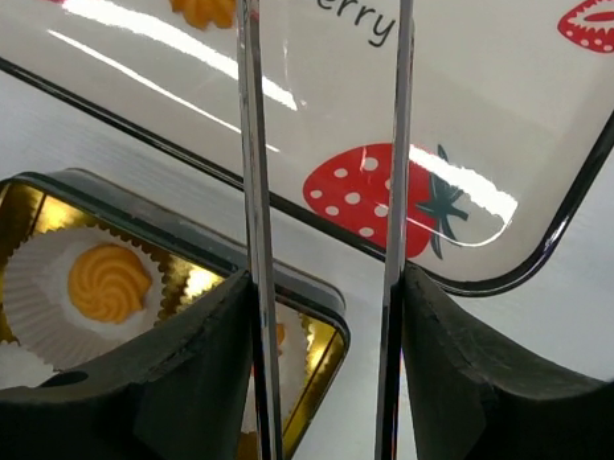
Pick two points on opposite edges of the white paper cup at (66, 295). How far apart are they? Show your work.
Physical size ~ 7.5 cm
Edges: (10, 324), (148, 255)
Size in pixels = sqrt((148 - 10)**2 + (324 - 255)**2) = 154 px
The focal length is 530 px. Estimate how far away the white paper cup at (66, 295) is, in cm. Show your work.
Depth = focal length * physical size / size in pixels = 530 * 7.5 / 154 = 25.8 cm
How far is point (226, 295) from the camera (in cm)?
11.9
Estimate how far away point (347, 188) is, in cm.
27.2
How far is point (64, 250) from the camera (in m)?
0.263
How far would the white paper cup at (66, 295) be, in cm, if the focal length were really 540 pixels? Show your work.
Depth = focal length * physical size / size in pixels = 540 * 7.5 / 154 = 26.3 cm
